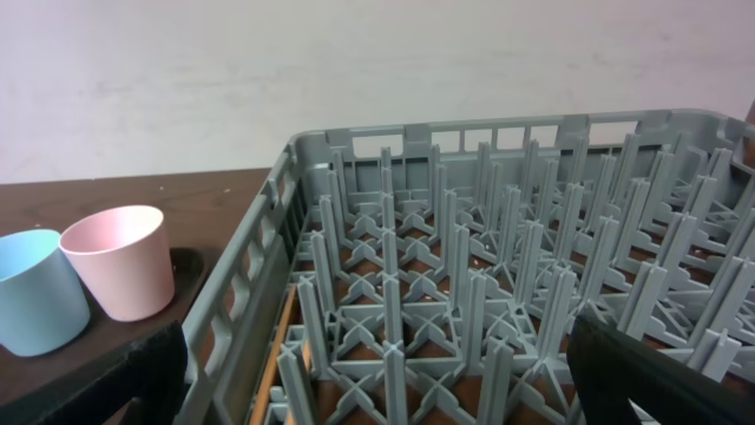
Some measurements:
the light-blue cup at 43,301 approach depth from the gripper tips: 164 mm
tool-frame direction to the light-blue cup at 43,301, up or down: down
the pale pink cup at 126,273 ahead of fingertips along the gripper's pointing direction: 185 mm
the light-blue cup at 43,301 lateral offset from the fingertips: left: 257 mm
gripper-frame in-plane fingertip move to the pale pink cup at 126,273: left: 200 mm, down: 102 mm
